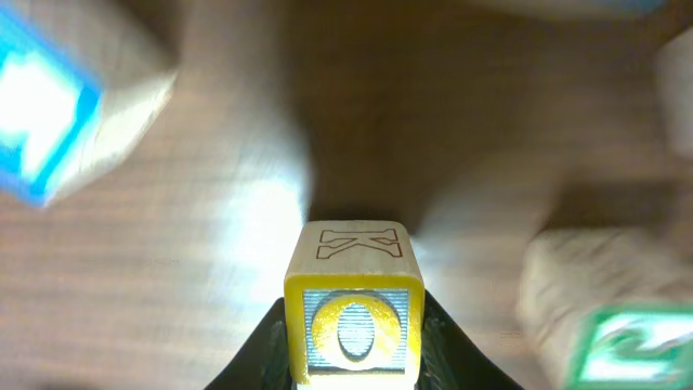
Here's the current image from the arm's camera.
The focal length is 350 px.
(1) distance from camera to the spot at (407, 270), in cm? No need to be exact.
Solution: About 8 centimetres
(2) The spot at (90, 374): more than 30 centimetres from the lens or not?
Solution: Nope
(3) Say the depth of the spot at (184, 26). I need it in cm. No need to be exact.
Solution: About 8 centimetres
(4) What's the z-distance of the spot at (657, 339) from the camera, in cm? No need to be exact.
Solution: About 8 centimetres
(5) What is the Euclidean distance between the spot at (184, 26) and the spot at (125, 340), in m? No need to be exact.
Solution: About 0.12 metres
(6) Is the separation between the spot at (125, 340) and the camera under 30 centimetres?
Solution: Yep
